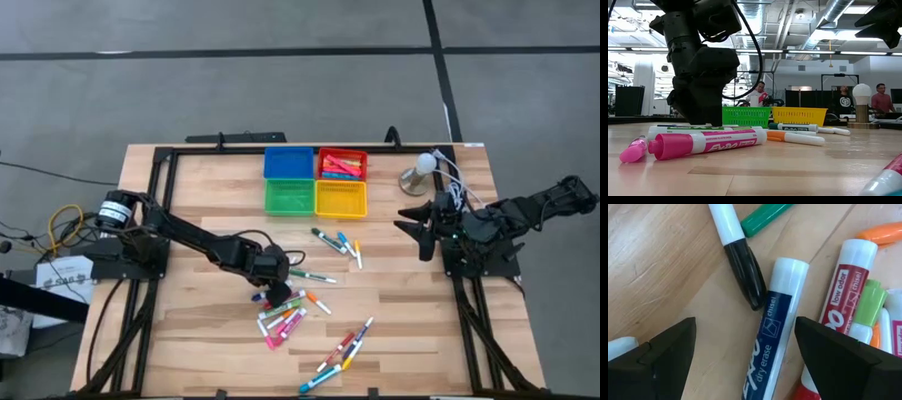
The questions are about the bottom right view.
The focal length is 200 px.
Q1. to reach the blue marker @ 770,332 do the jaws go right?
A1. Yes

